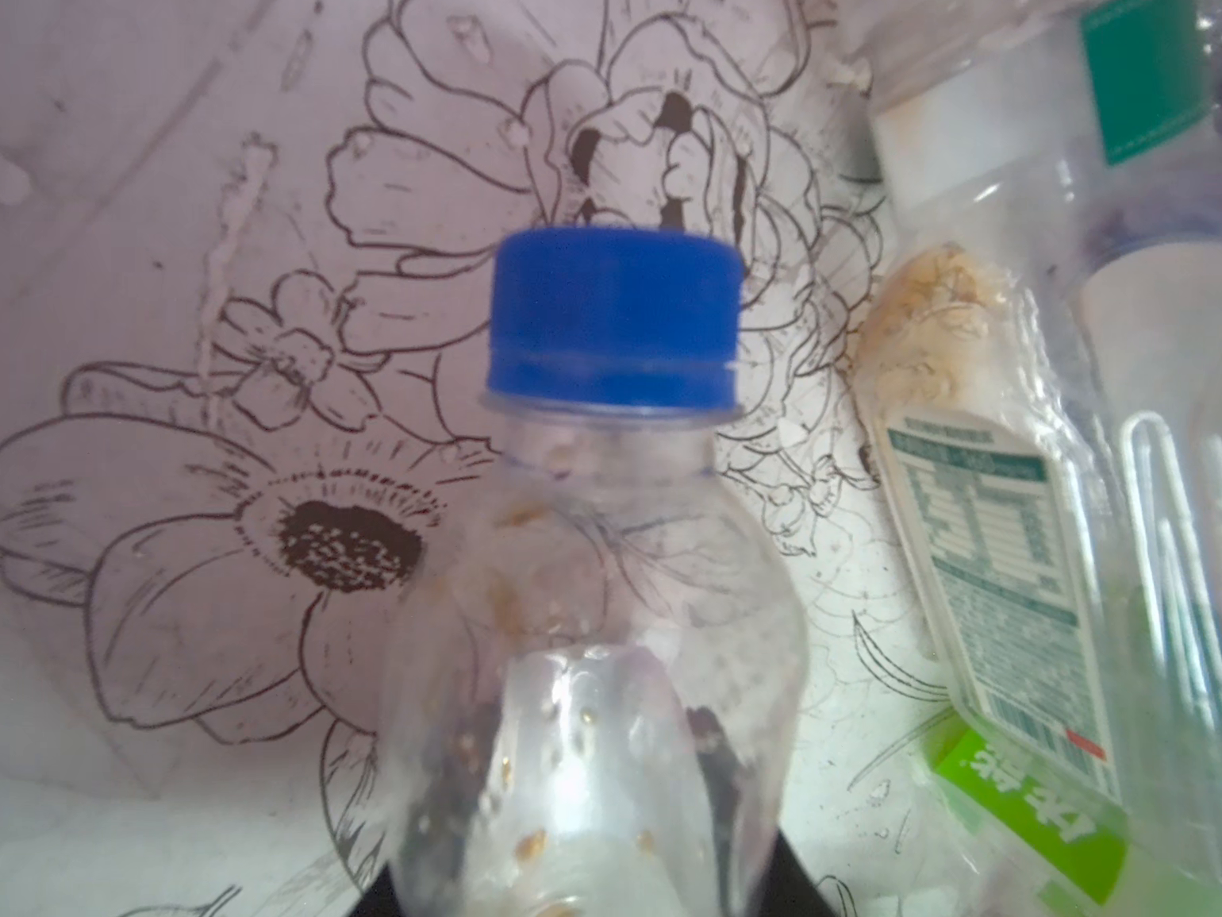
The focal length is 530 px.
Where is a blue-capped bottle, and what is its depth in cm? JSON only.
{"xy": [532, 826], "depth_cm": 6.6}
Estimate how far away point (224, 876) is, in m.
0.096
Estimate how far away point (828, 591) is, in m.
0.129
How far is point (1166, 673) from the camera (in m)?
0.081
